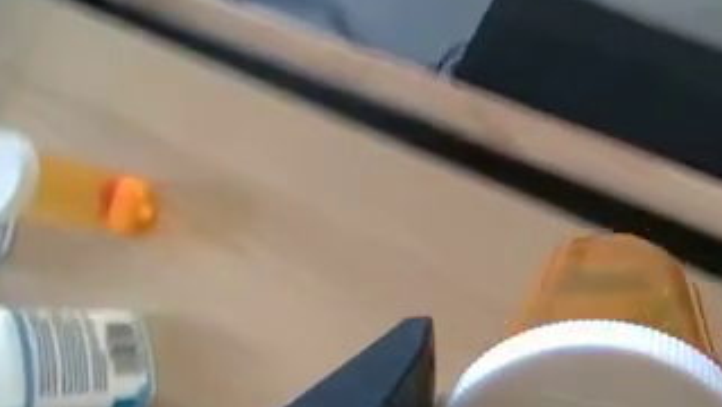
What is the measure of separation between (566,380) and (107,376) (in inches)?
8.71

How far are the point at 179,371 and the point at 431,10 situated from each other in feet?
3.729

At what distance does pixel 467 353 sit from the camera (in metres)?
0.234

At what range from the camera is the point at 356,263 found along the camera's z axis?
0.257 meters

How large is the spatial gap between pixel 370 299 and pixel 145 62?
0.135 meters

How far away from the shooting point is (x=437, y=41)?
1.305m

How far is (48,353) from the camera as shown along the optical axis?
0.823 ft

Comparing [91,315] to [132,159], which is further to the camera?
[132,159]

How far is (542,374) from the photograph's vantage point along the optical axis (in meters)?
0.080

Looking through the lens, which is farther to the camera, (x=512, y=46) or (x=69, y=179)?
(x=512, y=46)

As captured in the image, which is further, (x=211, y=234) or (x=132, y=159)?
(x=132, y=159)

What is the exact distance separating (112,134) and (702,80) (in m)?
0.582

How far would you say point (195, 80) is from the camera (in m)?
0.300

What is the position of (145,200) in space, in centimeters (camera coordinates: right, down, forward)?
(-7.7, -0.1, 29.5)

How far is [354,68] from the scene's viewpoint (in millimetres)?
290

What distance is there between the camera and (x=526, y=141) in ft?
0.869

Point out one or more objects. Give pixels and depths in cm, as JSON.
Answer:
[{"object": "orange vial", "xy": [607, 387], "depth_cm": 7.7}]

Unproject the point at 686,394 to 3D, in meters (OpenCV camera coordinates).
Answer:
(0.035, 0.021, 0.074)
